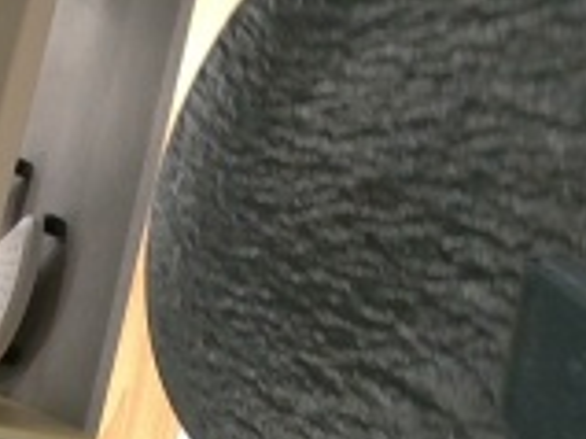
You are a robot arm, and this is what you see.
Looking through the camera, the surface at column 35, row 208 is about 77 inches away.
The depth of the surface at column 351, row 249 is 10 inches.
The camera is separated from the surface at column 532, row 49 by 9 inches.
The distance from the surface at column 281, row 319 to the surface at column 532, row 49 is 4 inches.
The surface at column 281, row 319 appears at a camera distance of 10 inches.
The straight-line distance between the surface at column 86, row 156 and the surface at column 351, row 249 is 65 inches.
